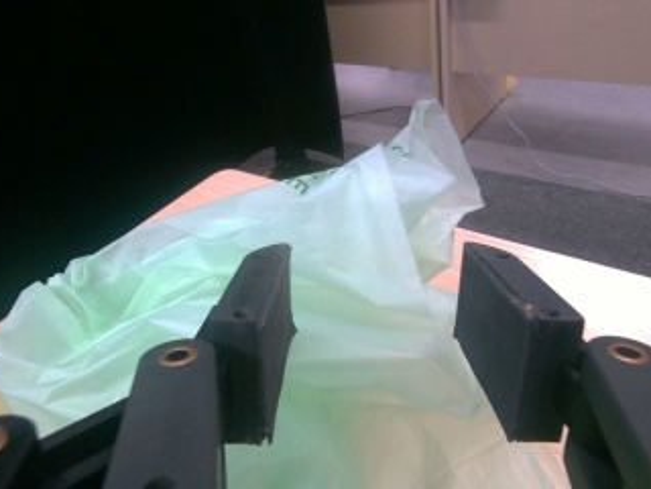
Operator: distance from camera to the spot at pixel (314,23)?
Robot: 1.30 m
Operator: Need depth of the spot at pixel (163,74) from the camera.
Robot: 1.31 m
Operator: Tell me if the spot at pixel (572,212) is beyond 0.6 m from the camera. Reply YES or NO.
Robot: YES
Operator: What's farther from the viewpoint: the spot at pixel (582,365) or the spot at pixel (114,129)?
Robot: the spot at pixel (114,129)
